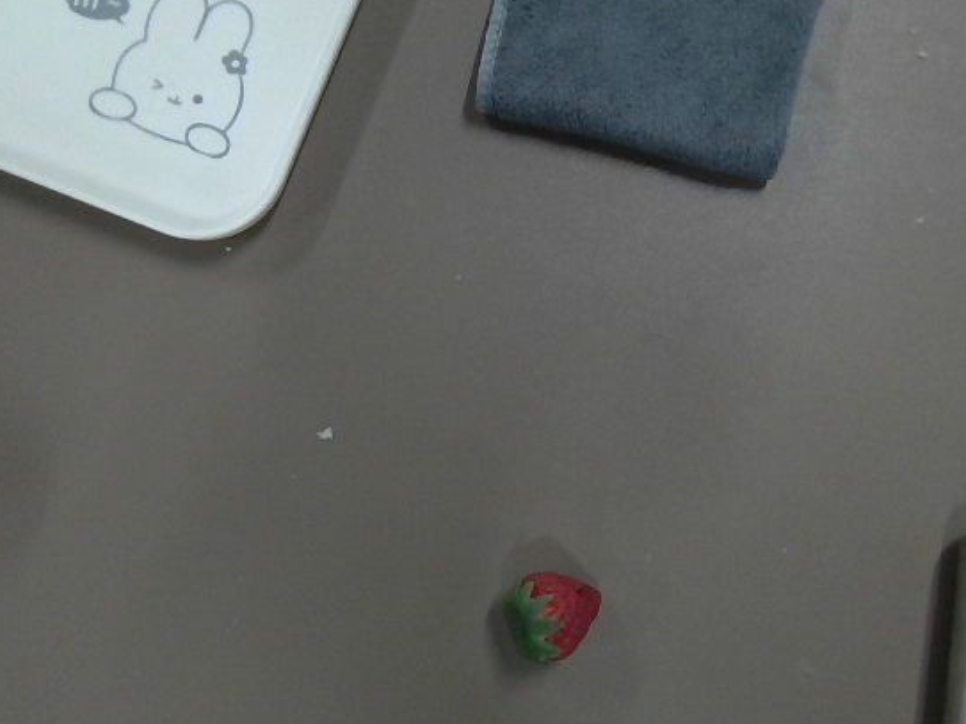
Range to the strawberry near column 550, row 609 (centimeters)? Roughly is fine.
29 centimeters
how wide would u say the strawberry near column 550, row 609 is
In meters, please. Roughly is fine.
0.03 meters
